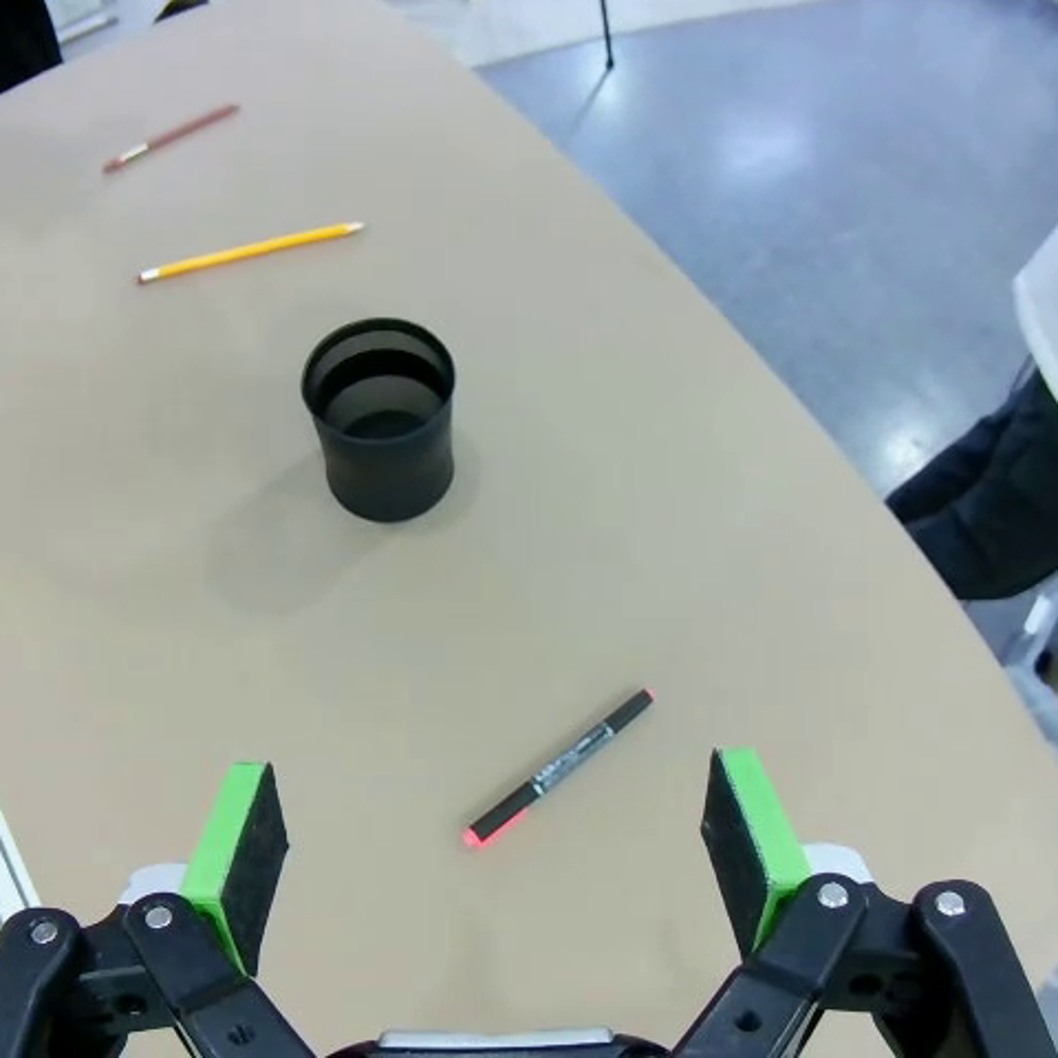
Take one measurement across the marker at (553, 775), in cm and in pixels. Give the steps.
Physical size ≈ 13.3 cm
Endpoints: (467, 845), (651, 698)
Size in pixels = sqrt((651 - 467)^2 + (845 - 698)^2) = 236 px
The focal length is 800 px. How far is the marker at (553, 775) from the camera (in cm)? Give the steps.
Depth = focal length * physical size / size in pixels = 800 * 13.3 / 236 = 45.1 cm
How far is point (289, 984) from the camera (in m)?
0.384
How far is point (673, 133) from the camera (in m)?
2.083
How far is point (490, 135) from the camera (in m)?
0.642
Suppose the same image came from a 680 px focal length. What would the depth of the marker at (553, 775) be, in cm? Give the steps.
Depth = focal length * physical size / size in pixels = 680 * 13.3 / 236 = 38.3 cm
